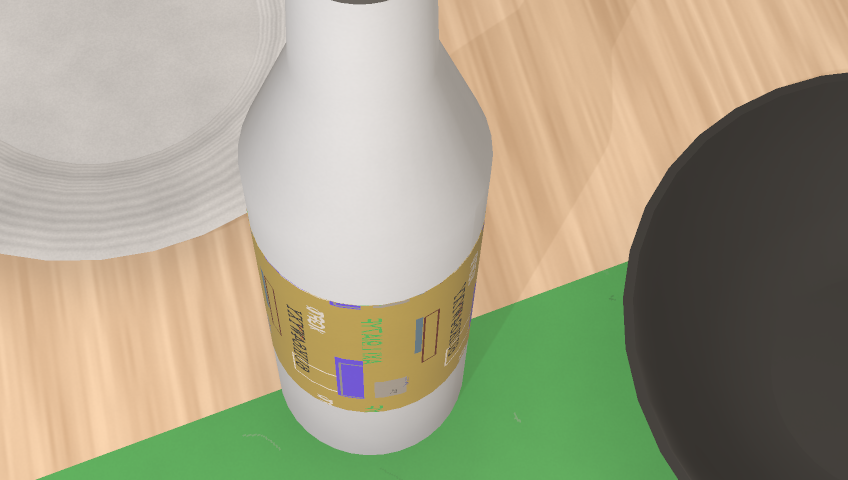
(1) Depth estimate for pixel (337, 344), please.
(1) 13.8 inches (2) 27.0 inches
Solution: 1
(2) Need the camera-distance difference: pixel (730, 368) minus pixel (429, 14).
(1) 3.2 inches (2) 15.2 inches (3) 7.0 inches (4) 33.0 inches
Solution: 3
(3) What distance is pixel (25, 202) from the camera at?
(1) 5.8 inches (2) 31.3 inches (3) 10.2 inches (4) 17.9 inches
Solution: 4
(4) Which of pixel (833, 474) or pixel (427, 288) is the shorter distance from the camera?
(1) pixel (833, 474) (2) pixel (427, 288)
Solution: 2
